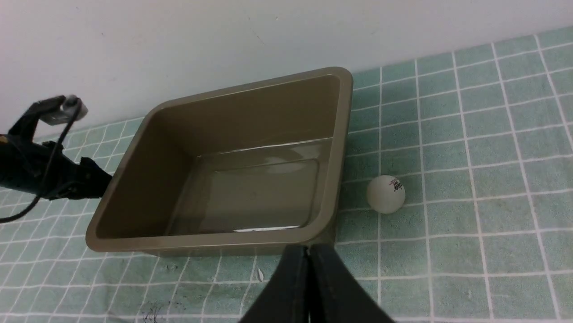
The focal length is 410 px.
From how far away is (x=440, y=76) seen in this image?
0.526 m

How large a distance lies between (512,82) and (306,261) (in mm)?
465

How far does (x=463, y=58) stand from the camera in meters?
0.526

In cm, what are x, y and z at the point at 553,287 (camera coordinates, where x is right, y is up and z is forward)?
(21.9, -10.3, 32.9)

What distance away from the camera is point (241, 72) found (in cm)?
63.4

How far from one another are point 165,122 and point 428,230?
38.0 cm

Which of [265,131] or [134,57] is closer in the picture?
[265,131]

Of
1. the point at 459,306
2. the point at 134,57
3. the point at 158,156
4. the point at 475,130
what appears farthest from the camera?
the point at 134,57

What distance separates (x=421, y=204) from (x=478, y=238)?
66mm

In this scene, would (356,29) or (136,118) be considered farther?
(136,118)

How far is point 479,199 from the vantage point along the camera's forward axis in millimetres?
403

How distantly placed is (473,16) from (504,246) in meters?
0.291

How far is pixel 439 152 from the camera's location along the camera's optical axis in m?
0.457

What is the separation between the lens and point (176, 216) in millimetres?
577

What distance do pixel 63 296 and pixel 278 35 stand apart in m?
0.480

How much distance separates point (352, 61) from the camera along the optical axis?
1.926 feet

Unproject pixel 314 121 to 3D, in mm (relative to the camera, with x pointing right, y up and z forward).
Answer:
(37, 52, 532)

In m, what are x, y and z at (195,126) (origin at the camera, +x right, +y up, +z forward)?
(-0.129, 0.050, 0.587)

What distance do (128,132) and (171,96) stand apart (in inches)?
4.11

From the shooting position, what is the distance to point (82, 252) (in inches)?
24.62

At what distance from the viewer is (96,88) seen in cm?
71.1

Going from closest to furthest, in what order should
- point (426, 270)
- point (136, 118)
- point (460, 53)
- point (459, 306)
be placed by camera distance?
1. point (459, 306)
2. point (426, 270)
3. point (460, 53)
4. point (136, 118)
